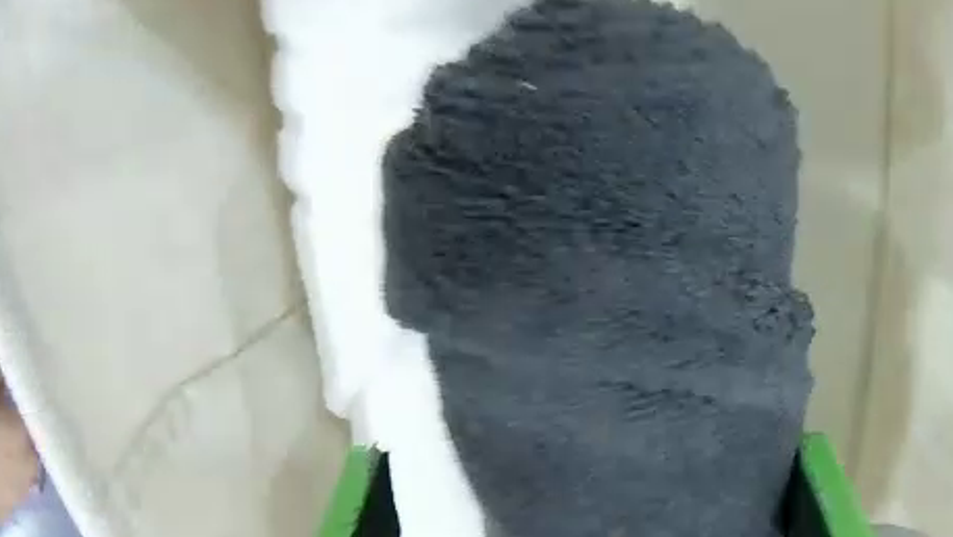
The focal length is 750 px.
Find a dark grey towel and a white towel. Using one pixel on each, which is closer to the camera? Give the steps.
Dark grey towel: pixel (608, 371), depth ≈ 10.4 cm
White towel: pixel (379, 17), depth ≈ 14.5 cm
Compare the depths: 10.4 < 14.5
Answer: dark grey towel
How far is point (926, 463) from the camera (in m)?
0.220
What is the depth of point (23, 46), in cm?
11.4
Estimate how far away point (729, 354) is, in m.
0.107
